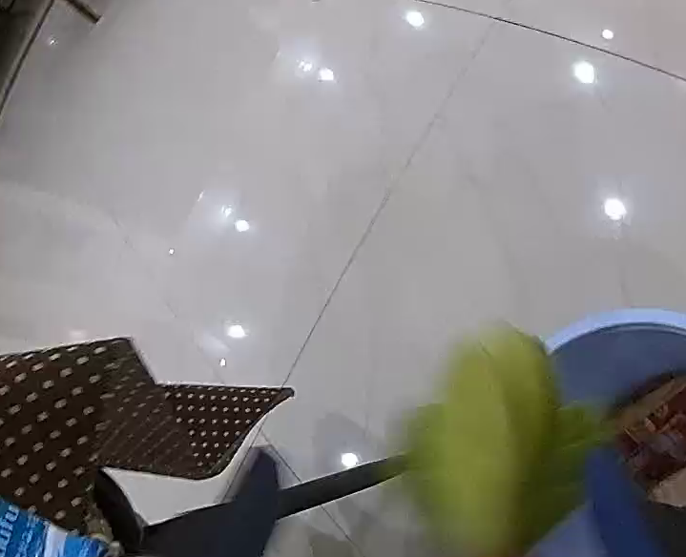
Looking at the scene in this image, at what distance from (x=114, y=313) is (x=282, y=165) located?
70.7 centimetres

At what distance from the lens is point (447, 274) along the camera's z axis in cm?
83.2

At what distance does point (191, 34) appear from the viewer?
65.17 inches

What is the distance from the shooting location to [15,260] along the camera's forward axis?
8.064 feet

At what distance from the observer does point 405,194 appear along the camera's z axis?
921 mm

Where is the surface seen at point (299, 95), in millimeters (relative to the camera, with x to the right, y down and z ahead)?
(-98, -377, 1182)

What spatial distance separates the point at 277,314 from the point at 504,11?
2.146 feet

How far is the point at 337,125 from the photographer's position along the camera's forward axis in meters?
1.08

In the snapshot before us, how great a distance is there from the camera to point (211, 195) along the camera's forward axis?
4.318 ft

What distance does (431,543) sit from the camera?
0.74 meters

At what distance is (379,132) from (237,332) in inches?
18.26

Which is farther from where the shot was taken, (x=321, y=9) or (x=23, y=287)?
(x=23, y=287)

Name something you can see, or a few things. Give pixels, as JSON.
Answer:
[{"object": "blurred green wrapper", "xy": [488, 441]}]

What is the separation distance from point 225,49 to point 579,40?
1000 mm

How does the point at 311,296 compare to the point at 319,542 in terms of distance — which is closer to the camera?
the point at 319,542

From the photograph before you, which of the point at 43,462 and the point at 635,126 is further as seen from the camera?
the point at 635,126

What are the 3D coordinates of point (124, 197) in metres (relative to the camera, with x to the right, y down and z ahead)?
(-0.656, -0.242, 1.669)

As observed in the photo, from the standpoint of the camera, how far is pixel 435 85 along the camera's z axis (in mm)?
934
